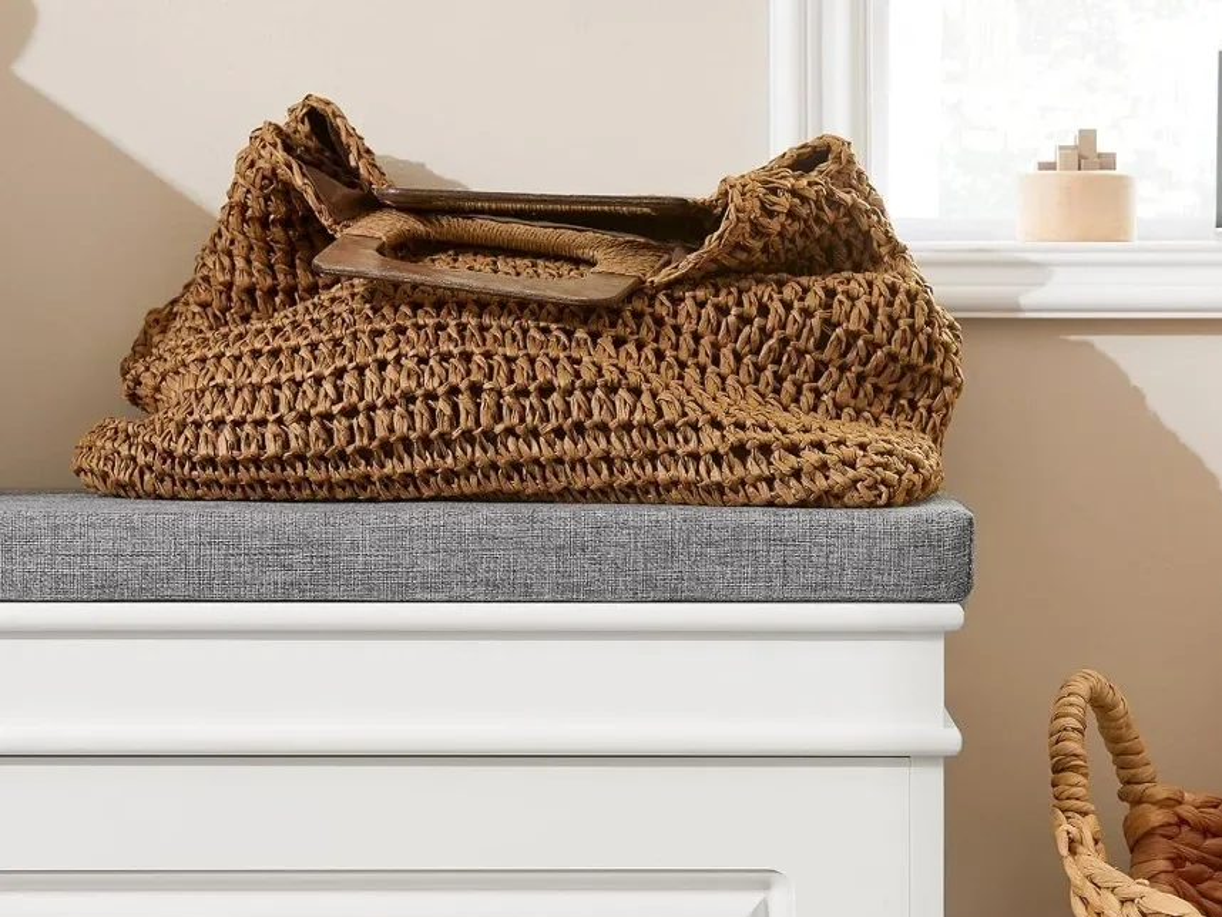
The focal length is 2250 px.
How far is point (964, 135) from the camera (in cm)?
154.2
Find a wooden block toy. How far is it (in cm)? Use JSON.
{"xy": [1077, 195], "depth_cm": 147.6}
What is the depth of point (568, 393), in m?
1.19
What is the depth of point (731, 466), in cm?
116.7
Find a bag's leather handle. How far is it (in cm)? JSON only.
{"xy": [503, 237], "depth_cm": 124.9}
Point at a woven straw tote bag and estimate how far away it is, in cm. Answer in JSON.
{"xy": [537, 339], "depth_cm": 120.0}
